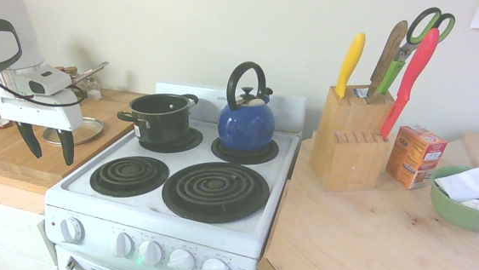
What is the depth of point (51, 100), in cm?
61.6
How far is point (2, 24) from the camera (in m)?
0.523
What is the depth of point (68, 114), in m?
0.635
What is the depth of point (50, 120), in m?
0.659
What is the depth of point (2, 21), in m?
0.527
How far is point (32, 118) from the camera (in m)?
0.675
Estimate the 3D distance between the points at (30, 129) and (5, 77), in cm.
14.7
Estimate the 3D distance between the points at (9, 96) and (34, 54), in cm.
11.6
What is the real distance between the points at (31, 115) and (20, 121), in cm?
4.2
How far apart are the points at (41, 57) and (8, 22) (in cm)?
9.0
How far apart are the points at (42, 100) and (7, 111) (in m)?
0.122
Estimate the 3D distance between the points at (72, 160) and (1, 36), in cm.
28.4
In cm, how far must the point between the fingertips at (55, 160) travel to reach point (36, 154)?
4.5
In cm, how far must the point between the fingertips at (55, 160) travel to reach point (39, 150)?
4.5
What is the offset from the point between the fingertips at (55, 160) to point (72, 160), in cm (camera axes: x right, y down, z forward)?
4.5, 0.1, -1.5
